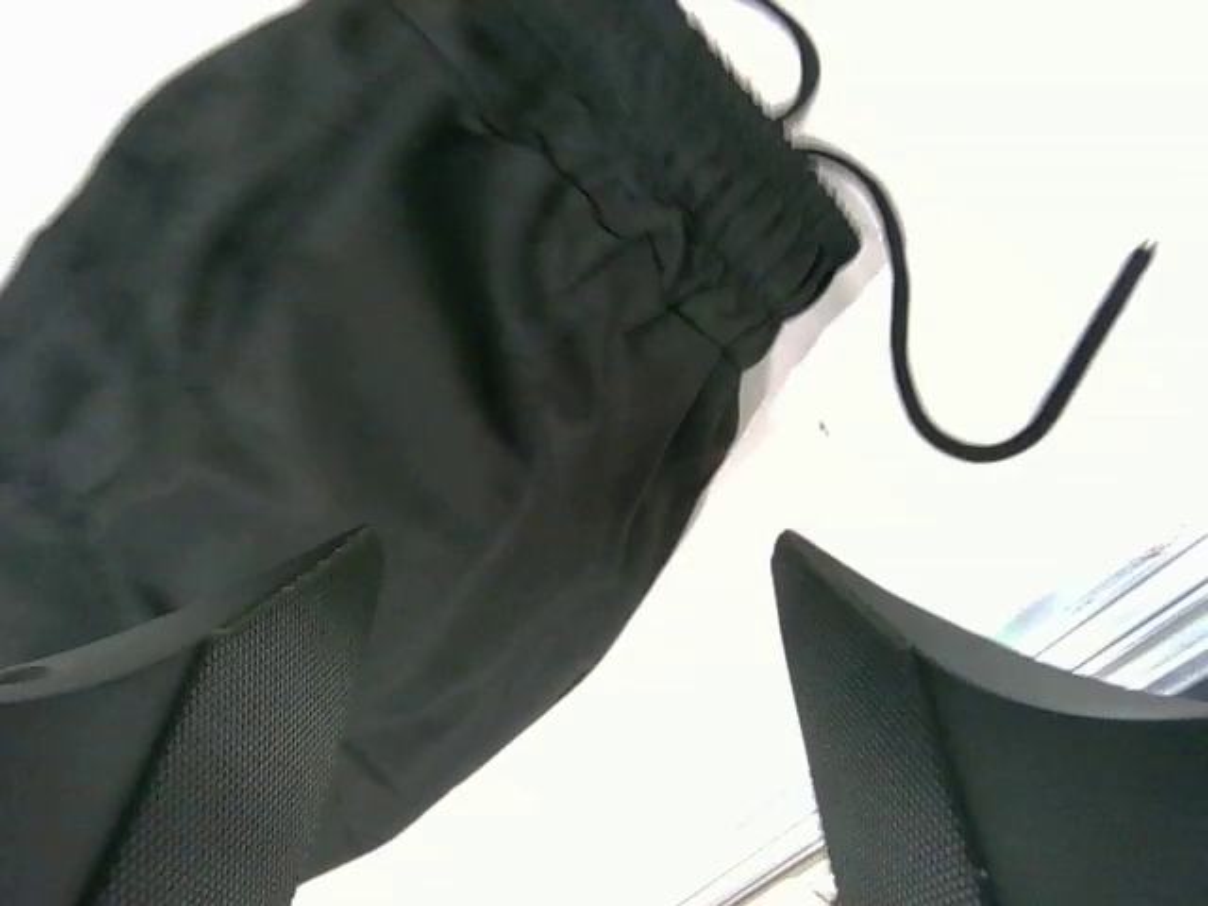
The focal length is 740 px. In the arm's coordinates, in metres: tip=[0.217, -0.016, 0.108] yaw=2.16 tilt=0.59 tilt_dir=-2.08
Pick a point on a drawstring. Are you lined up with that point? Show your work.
Drawstring: pixel (1129, 274)
Spot straight below the gripper: (667, 423)
Gap right in the picture ~ 0.117 m
Gap up in the picture ~ 0.048 m
Picture right, in the arm's axes = (cos(yaw), sin(yaw)) = (cos(2.16), sin(2.16)) = (-0.556, 0.831)
Picture up, in the arm's axes = (-sin(yaw), cos(yaw)) = (-0.831, -0.556)
Move = gap right * picture right + gap up * picture up = 0.117 * (-0.556, 0.831) + 0.048 * (-0.831, -0.556) = (-0.105, 0.071) m
Goal = tip + move = (0.217, -0.016) + (-0.105, 0.071) = (0.112, 0.055) m
Length of the move = sqrt((-0.105)**2 + 0.071**2) = 0.127 m
Lined up (within 0.02 m)? 0.127 >= 0.02, so no
